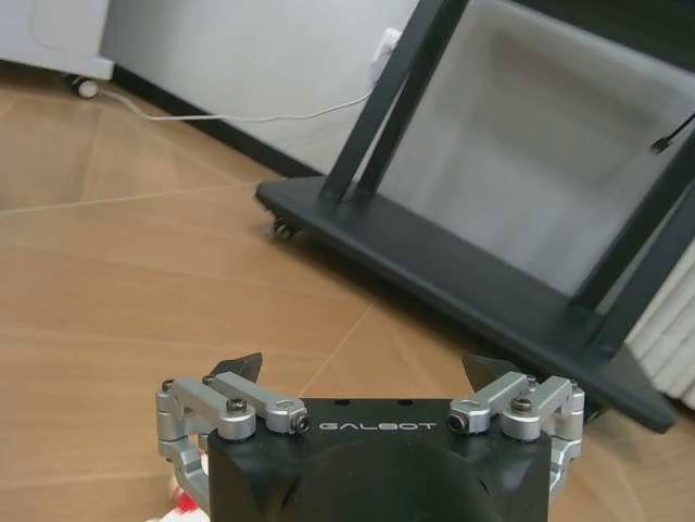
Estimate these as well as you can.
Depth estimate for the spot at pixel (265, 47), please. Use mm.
The spot at pixel (265, 47) sits about 1078 mm away.

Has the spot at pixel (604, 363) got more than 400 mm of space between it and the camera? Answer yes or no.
Yes.

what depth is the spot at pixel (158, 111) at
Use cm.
Maybe 117.7 cm.

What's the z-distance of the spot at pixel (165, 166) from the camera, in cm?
Looks like 83.1 cm.

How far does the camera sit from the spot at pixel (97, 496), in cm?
26.3 cm from the camera.

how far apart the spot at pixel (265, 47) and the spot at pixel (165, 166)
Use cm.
My estimate is 46.5 cm.

